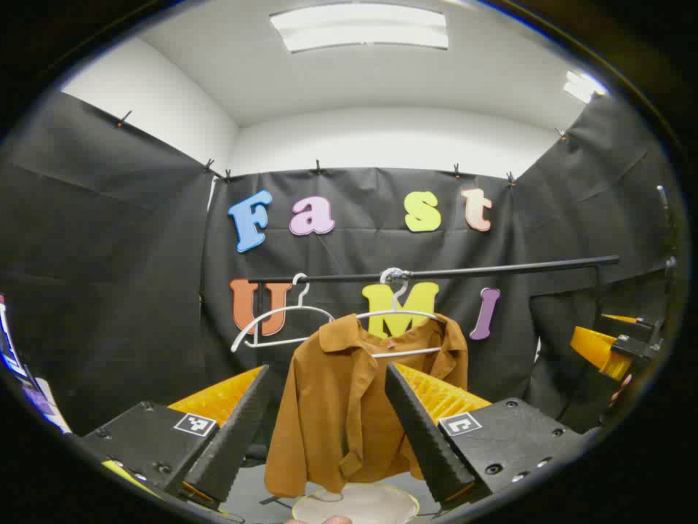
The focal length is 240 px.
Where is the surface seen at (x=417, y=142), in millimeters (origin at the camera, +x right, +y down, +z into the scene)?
(579, -1105, 1596)

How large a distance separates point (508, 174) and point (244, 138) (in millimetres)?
2295

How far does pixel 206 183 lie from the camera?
3.340 feet

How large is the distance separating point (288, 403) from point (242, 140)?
2481mm

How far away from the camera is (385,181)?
1.046 metres

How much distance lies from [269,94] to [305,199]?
1610 mm

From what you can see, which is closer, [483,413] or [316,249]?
[483,413]

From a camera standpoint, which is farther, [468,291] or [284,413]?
[468,291]

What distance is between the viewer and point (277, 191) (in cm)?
108.4

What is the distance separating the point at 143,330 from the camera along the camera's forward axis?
58.6 centimetres

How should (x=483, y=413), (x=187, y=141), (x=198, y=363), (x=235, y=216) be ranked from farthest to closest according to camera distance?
(x=187, y=141) > (x=235, y=216) > (x=198, y=363) > (x=483, y=413)

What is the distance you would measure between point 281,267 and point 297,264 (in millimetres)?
74

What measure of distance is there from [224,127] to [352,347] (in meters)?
2.464

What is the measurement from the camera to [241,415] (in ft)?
0.258

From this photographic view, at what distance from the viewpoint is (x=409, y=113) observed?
1.686m

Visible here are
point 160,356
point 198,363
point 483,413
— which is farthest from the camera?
point 198,363

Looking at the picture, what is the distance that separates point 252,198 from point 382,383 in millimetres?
1086

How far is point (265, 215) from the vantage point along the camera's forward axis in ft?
3.410

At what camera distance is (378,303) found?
0.900 metres

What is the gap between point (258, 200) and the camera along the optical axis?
1.058 m

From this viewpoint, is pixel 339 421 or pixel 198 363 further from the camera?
pixel 198 363

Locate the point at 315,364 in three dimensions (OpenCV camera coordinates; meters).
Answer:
(-0.053, 0.194, 0.350)

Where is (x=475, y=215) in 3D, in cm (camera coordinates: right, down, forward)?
(57.9, -23.9, 92.5)
